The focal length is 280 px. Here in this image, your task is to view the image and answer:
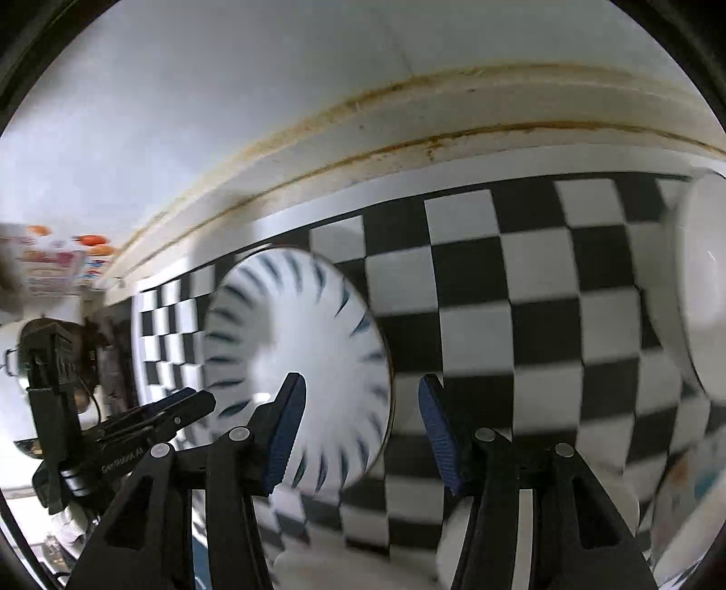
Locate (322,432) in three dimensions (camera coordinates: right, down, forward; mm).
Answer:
(-28, 88, 185)

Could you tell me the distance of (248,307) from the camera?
0.687ft

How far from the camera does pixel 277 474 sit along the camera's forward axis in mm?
70

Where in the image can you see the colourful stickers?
(55, 259)

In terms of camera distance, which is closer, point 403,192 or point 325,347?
point 403,192

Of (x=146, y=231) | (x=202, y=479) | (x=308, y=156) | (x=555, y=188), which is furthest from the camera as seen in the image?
(x=146, y=231)

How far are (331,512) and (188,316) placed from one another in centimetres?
24.7

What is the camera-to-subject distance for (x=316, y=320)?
7.40 inches

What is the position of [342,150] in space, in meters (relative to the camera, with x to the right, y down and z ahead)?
(-0.013, -0.104, 0.165)

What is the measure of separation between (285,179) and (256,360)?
14.6cm

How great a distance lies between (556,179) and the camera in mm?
119

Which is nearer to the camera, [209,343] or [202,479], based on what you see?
[202,479]

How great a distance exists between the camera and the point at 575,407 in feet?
0.378

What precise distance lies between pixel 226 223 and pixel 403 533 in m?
0.309

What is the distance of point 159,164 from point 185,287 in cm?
15.6

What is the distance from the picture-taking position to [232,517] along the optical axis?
0.042m

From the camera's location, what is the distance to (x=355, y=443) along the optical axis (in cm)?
16.9

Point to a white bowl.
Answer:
(699, 291)

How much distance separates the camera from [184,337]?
0.276m
